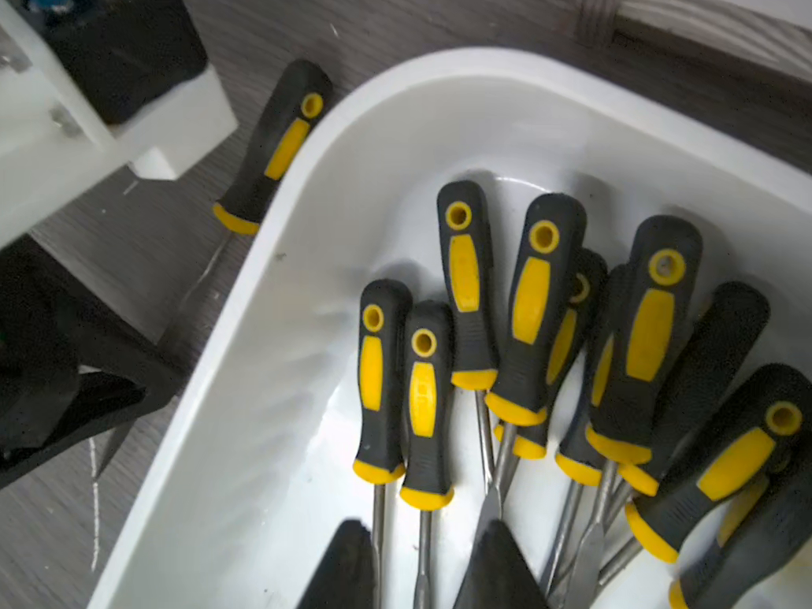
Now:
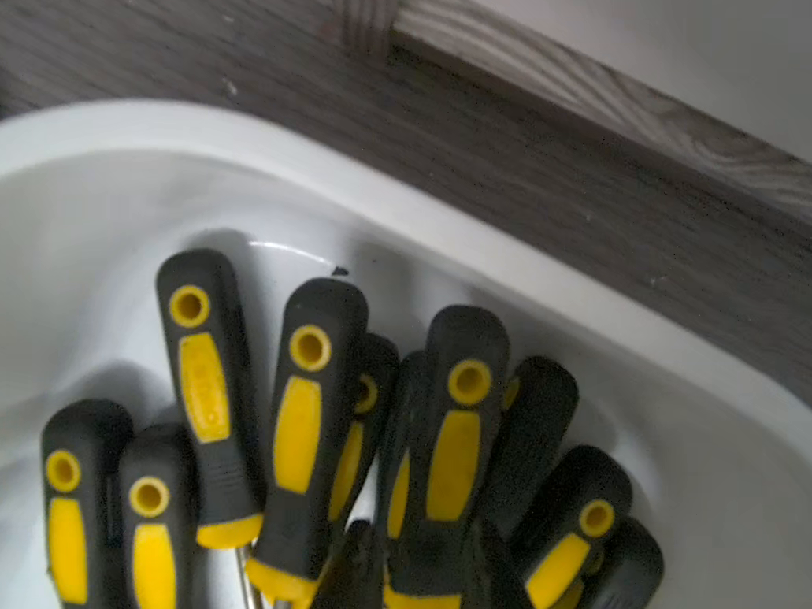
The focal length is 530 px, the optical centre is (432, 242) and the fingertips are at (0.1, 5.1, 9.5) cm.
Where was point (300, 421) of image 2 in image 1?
[533, 288]
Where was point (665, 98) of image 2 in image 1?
out of view
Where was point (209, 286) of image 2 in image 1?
[472, 203]
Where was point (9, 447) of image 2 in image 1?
[341, 303]
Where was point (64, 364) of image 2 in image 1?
[376, 254]
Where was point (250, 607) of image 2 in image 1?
[483, 446]
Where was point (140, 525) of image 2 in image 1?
[416, 362]
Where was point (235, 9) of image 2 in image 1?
[497, 17]
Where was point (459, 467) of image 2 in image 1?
[655, 336]
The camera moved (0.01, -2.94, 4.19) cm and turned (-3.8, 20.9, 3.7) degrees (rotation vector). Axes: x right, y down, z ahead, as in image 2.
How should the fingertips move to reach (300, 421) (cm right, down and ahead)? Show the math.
Same point in image 1: (533, 288)
Lens distortion: small
Corrected for the turn = (533, 288) rotated by (3.8, -20.9, -3.7) degrees = (339, 252)
Shift in y = 252 - 421 = -169 px
Pixels from centre = 252 - 242 = 10 px
Depth = (focal length * move down - pixels from centre * move ahead) / shift = (530 * (-2.94) - 10 * 4.19) / (-169) = (-1558.2 - 41.9) / (-169) = -1600.1 / (-169) = 9.5 cm
Right of the camera ~ -2.4 cm
Down from the camera ~ 3.0 cm
From the fingertips = (right, down, depth) - fingertips = (-2.4, 3.0, 9.5) - (0.1, 5.1, 9.5) = (-2.5, -2.1, 0.0) cm
Between the fingers? no
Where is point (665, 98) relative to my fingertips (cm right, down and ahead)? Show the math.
Same point in image 1: out of view, so can't triangulate
Depth ~ 11.1 cm
Right of the camera ~ 4.9 cm
Down from the camera ~ -2.8 cm
From the fingertips = (right, down, depth) - fingertips = (4.9, -2.8, 11.1) - (0.1, 5.1, 9.5) = (4.8, -7.9, 1.6) cm
Between the fingers? no
